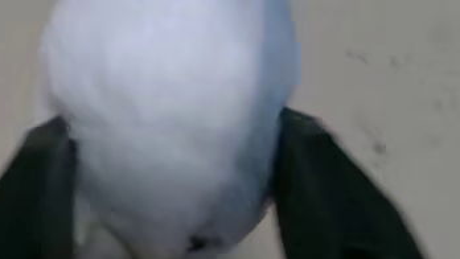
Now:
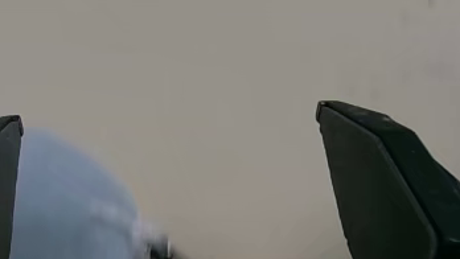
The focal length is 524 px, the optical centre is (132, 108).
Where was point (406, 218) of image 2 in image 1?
on the gripper
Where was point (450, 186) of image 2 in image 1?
on the gripper
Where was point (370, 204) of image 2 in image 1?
on the gripper
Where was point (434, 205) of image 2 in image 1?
on the gripper
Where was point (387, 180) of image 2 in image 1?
on the gripper
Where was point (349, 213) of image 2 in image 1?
on the gripper
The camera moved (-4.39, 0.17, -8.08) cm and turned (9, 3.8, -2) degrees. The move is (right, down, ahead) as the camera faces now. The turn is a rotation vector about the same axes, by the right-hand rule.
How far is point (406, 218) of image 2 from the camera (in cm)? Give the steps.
Same point in image 1: it moves with the camera, so can't triangulate
Depth by eye ~ 8.5 cm
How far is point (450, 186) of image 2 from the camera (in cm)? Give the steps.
Same point in image 1: it moves with the camera, so can't triangulate
Depth by eye ~ 8.6 cm
